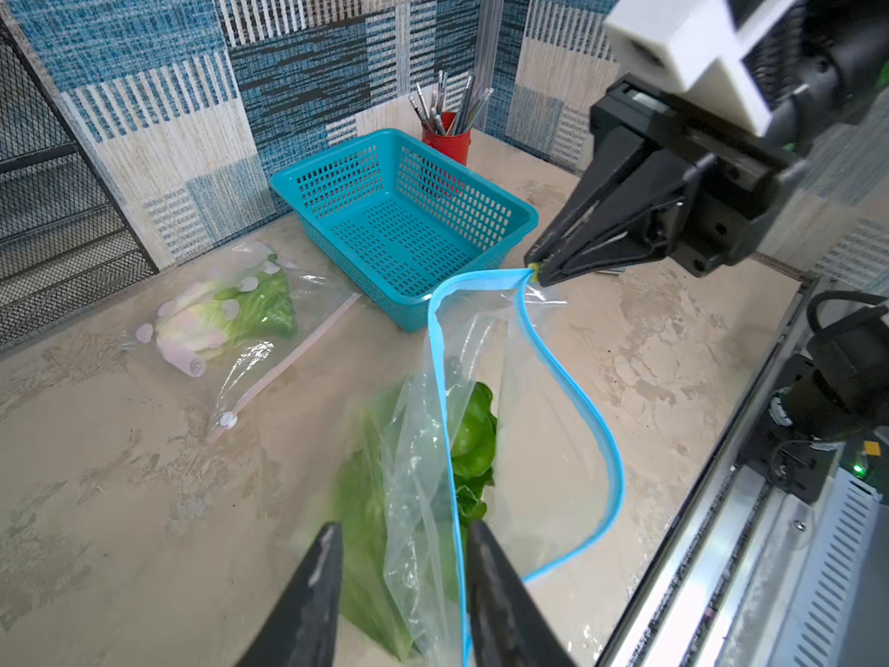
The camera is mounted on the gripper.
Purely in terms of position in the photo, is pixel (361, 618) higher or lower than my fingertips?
lower
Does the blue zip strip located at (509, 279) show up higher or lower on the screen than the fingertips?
higher
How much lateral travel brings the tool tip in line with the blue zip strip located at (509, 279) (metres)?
right: 0.057 m
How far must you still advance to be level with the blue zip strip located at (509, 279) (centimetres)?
13.1 cm
